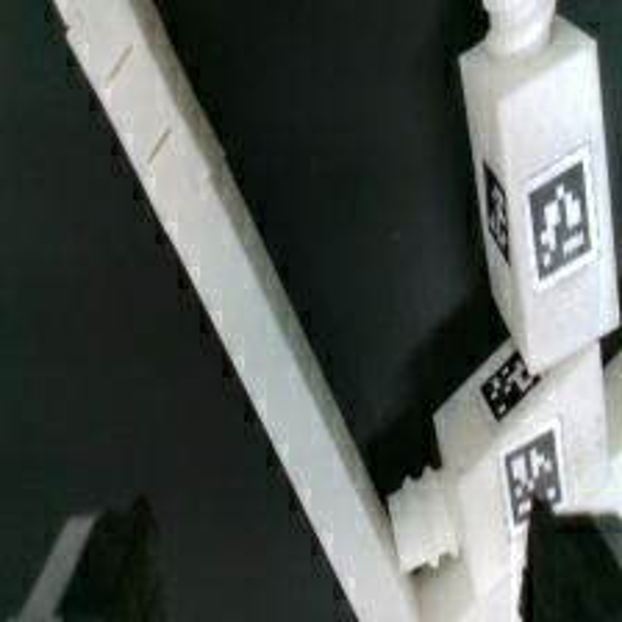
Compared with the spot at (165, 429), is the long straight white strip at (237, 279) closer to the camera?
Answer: yes
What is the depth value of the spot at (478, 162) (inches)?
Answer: That's 7.2 in.
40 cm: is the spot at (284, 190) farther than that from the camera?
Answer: no
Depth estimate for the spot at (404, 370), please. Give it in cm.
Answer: 20.8 cm from the camera.
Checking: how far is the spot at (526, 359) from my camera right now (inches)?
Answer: About 6.8 in.
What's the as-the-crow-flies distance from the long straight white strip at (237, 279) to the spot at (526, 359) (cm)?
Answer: About 11.4 cm.
